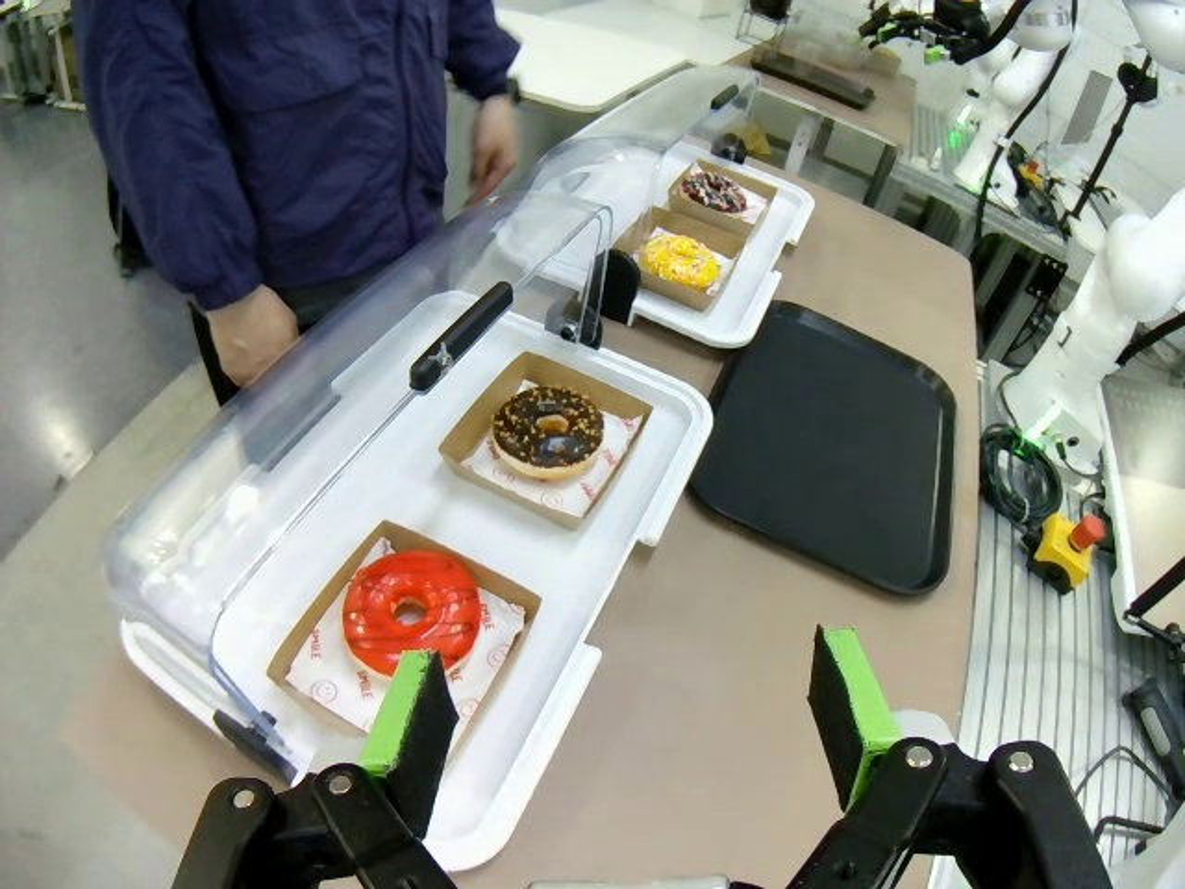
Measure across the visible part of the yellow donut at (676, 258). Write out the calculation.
Real size ≈ 8.9 cm
Edge pixels: (643, 250), (719, 269)
Apparent size = √((719 − 643)² + (269 − 250)²) = 78 px
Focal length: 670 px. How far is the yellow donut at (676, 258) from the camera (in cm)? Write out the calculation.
Depth = focal length × real size ÷ apparent size = 670 × 8.9 ÷ 78 = 76.4 cm
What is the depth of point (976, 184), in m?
1.42
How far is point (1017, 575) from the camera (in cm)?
75.7
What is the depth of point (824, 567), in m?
0.54
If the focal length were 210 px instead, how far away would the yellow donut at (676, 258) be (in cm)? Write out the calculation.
Depth = focal length × real size ÷ apparent size = 210 × 8.9 ÷ 78 = 24.0 cm
